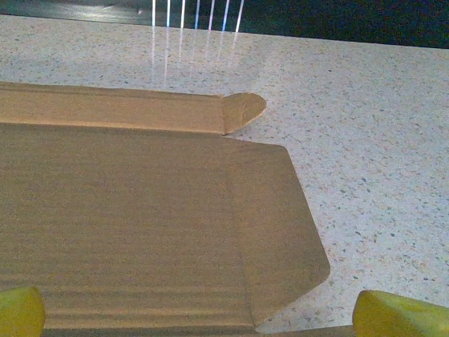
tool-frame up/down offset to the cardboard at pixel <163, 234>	Down: 4.1 cm.
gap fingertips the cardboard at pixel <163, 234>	10.7 cm.
